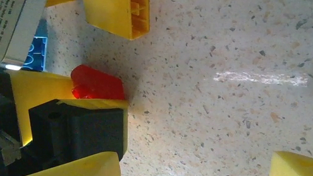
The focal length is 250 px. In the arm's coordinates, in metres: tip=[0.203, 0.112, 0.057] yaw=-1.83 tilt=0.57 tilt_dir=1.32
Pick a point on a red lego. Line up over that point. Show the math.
Red lego: pixel (98, 83)
Where the gripper would land: (244, 100)
Gap right in the image ~ -0.107 m
Gap up in the image ~ -0.015 m, ignoring height (the point only appears above the landing spot because of the viewpoint)
Image right, in the arm's axes = (cos(yaw), sin(yaw)) = (cos(-1.83), sin(-1.83)) = (-0.256, -0.967)
Image up, in the arm's axes = (-sin(yaw), cos(yaw)) = (0.967, -0.256)
Move = gap right * image right + gap up * image up = -0.107 * (-0.256, -0.967) + (-0.015) * (0.967, -0.256) = (0.013, 0.107) m
Target = tip + move = (0.203, 0.112) + (0.013, 0.107) = (0.216, 0.219) m
Distance to move = sqrt(0.013**2 + 0.107**2) = 0.108 m
Lined up already (within 0.02 m)? 0.108 >= 0.02, so no
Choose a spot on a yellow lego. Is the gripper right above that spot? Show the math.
Yellow lego: pixel (117, 3)
Where the gripper would land: (244, 100)
Gap right in the image ~ -0.067 m
Gap up in the image ~ 0.047 m
Image right, in the arm's axes = (cos(yaw), sin(yaw)) = (cos(-1.83), sin(-1.83)) = (-0.256, -0.967)
Image up, in the arm's axes = (-sin(yaw), cos(yaw)) = (0.967, -0.256)
Move = gap right * image right + gap up * image up = -0.067 * (-0.256, -0.967) + 0.047 * (0.967, -0.256) = (0.063, 0.053) m
Target = tip + move = (0.203, 0.112) + (0.063, 0.053) = (0.266, 0.165) m
Distance to move = sqrt(0.063**2 + 0.053**2) = 0.082 m
Lined up (within 0.02 m)? 0.082 >= 0.02, so no
